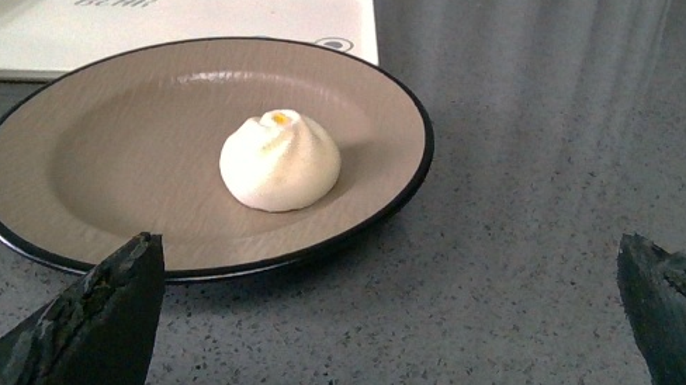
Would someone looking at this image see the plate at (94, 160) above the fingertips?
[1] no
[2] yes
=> [2] yes
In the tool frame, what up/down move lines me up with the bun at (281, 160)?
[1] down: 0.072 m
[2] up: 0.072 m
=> [1] down: 0.072 m
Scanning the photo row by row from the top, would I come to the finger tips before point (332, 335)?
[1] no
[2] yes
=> [2] yes
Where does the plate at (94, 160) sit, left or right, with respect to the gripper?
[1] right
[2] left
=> [2] left
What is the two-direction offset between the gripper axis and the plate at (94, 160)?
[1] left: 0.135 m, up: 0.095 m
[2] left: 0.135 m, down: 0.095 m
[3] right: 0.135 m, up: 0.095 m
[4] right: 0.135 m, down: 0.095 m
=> [2] left: 0.135 m, down: 0.095 m
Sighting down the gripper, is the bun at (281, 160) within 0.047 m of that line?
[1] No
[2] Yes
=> [1] No
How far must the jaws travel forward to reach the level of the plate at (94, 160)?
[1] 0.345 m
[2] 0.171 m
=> [2] 0.171 m
